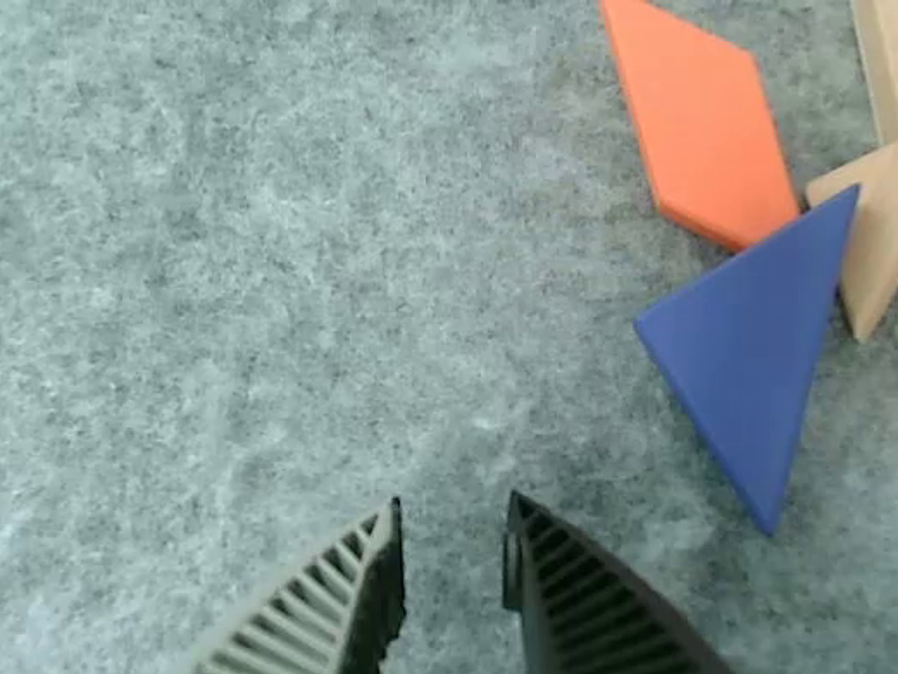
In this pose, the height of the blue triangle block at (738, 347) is 0.018 m.
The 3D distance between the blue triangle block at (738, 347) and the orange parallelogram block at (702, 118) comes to 0.048 m.
